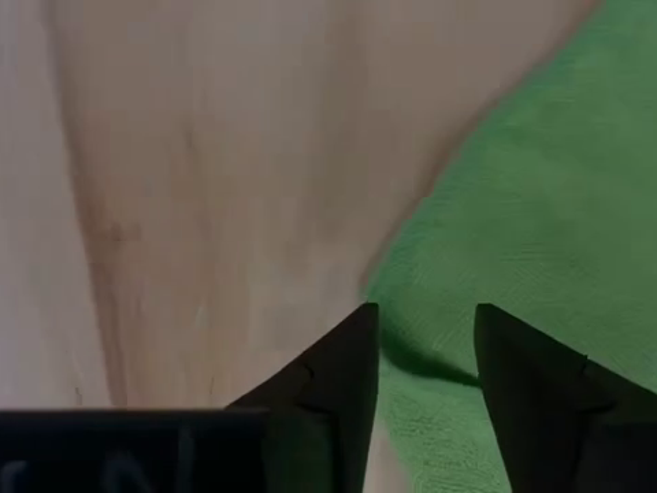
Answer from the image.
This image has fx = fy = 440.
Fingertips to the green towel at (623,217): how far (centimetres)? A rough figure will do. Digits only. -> 7
